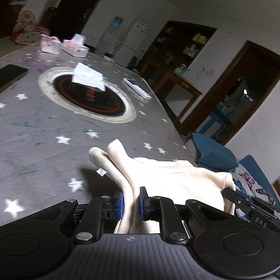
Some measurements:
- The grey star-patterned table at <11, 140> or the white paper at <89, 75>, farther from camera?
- The white paper is further.
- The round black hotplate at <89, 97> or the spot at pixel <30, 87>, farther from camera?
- The round black hotplate at <89, 97> is further.
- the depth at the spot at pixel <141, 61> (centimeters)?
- 425.6 centimeters.
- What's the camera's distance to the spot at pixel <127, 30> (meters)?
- Maybe 3.709 meters.
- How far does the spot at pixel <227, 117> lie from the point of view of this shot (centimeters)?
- About 342.1 centimeters.
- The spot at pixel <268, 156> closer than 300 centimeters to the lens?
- yes
